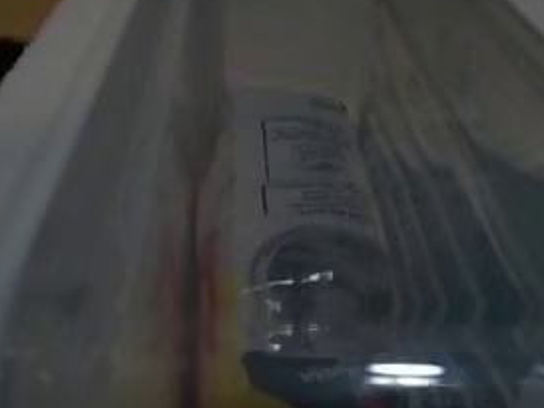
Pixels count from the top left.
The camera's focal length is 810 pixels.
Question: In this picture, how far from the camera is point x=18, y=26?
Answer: about 843 mm

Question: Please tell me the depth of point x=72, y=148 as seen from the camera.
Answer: about 89 mm

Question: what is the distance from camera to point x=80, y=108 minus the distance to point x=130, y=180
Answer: about -53 mm

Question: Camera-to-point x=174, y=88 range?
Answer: about 180 mm

